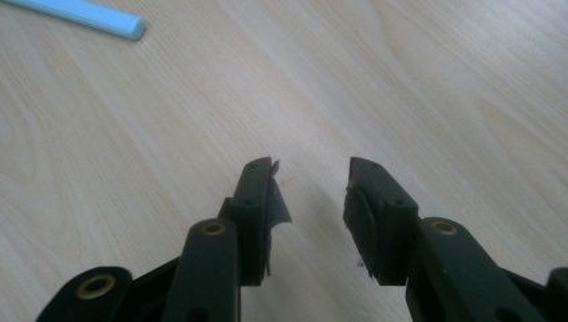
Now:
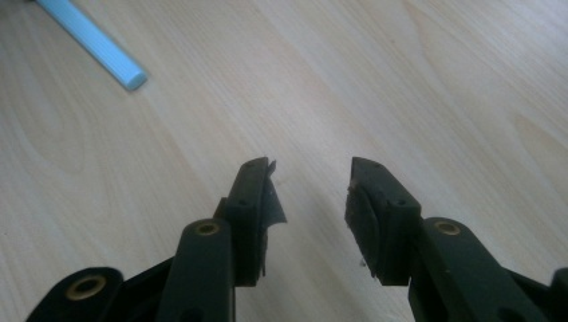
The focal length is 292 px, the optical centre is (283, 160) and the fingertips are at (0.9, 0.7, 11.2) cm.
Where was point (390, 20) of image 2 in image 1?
[352, 10]
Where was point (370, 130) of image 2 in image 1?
[337, 123]
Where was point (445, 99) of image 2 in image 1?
[410, 88]
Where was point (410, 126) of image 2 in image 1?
[377, 117]
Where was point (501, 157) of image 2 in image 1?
[469, 144]
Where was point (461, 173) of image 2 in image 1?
[431, 163]
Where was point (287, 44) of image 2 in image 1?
[248, 39]
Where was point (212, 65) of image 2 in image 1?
[170, 62]
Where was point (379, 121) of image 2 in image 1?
[346, 113]
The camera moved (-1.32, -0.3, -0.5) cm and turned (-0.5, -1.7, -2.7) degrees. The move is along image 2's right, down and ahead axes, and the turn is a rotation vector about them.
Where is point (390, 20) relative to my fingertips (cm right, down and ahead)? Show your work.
In image 1: (352, 10)
Lens distortion: small
Corrected for the turn = (352, 10) rotated by (0.5, 1.7, 2.7) degrees = (369, 9)
Disparity in x = 369 − 390 = -21 px
Pixels from centre = 369 − 283 = 86 px
Depth = (focal length × move right − pixels from centre × move ahead) ÷ disparity = (292 × (-1.32) − 86 × (-0.5)) ÷ (-21) = (-385.44 − (-43)) ÷ (-21) = -342.44 ÷ (-21) = 16.3 cm
Right of the camera = (x − centre x) × depth ÷ focal length = (390 − 283) × 16.3 ÷ 292 = 6.0 cm
Down from the camera = (y − centre y) × depth ÷ focal length = (20 − 160) × 16.3 ÷ 292 = -7.8 cm
From the fingertips = (right, down, depth) − fingertips = (6.0, -7.8, 16.3) − (0.9, 0.7, 11.2) = (5.1, -8.5, 5.1) cm
Would closing now pinch that exact spot? no
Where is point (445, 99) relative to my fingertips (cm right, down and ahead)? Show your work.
In image 1: (410, 88)
Lens distortion: small
Corrected for the turn = (410, 88) rotated by (0.5, 1.7, 2.7) degrees = (424, 91)
Disparity in x = 424 − 445 = -21 px
Pixels from centre = 424 − 283 = 141 px
Depth = (focal length × move right − pixels from centre × move ahead) ÷ disparity = (292 × (-1.32) − 141 × (-0.5)) ÷ (-21) = (-385.44 − (-70.5)) ÷ (-21) = -314.94 ÷ (-21) = 15.0 cm
Right of the camera = (x − centre x) × depth ÷ focal length = (445 − 283) × 15.0 ÷ 292 = 8.3 cm
Down from the camera = (y − centre y) × depth ÷ focal length = (99 − 160) × 15.0 ÷ 292 = -3.1 cm
From the fingertips = (right, down, depth) − fingertips = (8.3, -3.1, 15.0) − (0.9, 0.7, 11.2) = (7.4, -3.8, 3.8) cm
Would closing now pinch that exact spot? no
